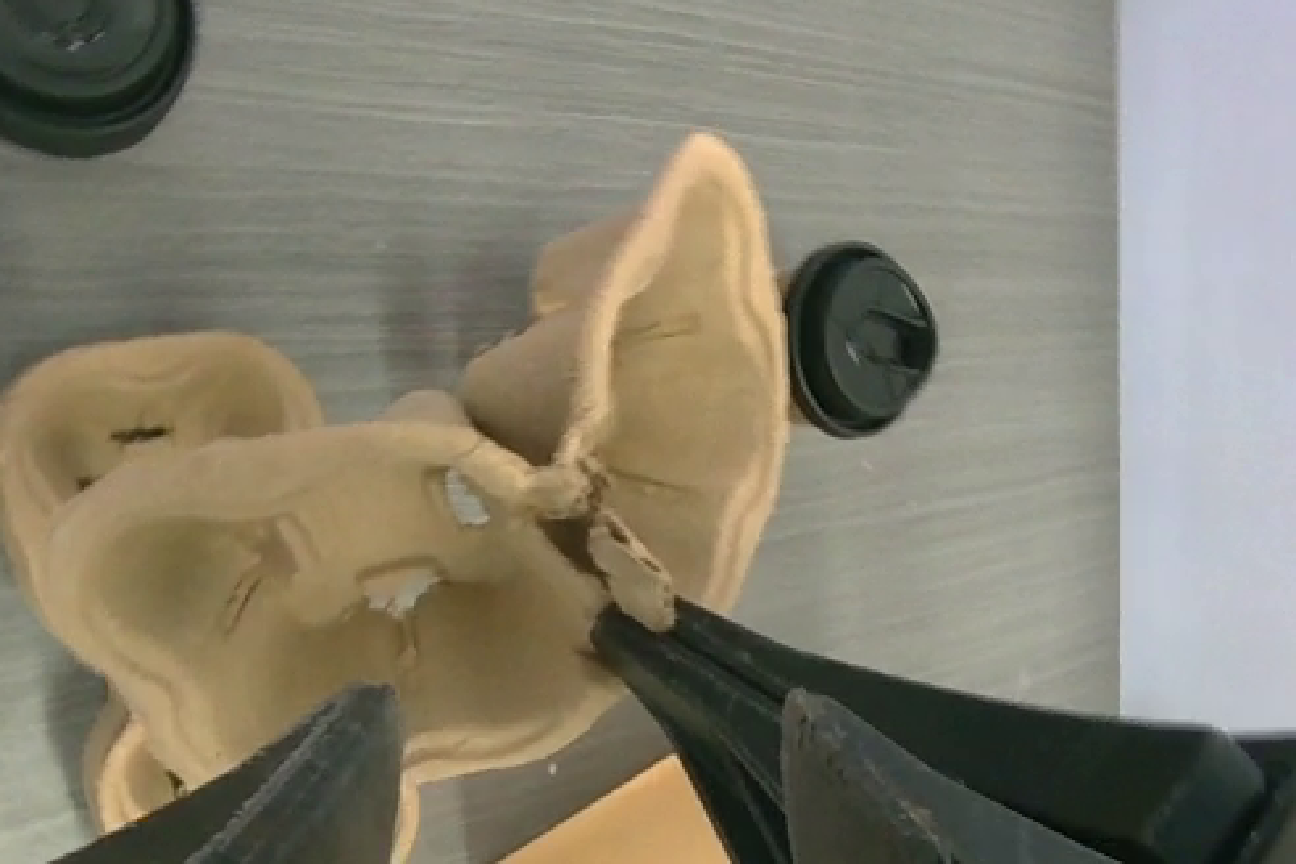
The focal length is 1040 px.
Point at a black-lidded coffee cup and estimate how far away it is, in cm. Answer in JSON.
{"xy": [860, 335], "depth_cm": 46.9}
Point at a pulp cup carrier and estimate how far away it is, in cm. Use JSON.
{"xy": [425, 567], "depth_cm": 24.9}
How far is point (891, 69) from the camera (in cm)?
60.8
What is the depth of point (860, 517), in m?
0.621
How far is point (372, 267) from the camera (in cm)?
43.7
